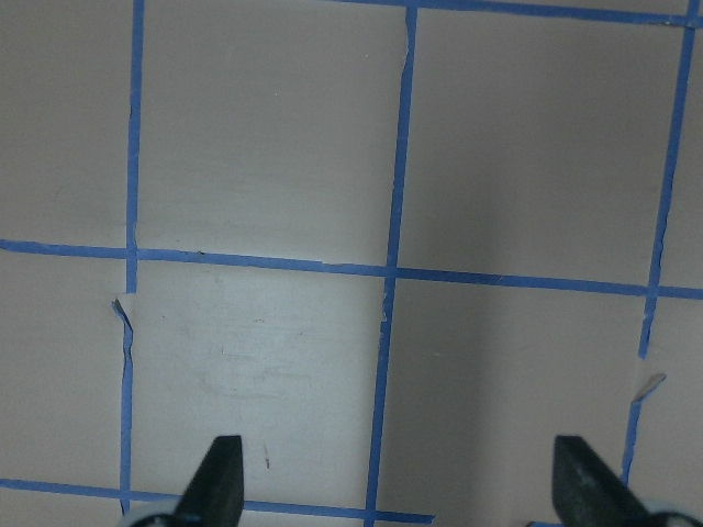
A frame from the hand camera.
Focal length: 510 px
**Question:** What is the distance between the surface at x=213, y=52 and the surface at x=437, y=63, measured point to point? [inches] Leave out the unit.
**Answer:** 7.8

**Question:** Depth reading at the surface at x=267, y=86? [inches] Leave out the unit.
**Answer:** 17.8

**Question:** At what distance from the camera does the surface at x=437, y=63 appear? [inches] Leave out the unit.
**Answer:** 17.6

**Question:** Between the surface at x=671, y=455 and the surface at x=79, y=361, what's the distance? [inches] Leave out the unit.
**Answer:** 22.5

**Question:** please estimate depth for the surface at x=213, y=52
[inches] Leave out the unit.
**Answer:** 17.7

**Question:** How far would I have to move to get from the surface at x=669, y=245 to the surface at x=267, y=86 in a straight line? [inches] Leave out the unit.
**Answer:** 15.4

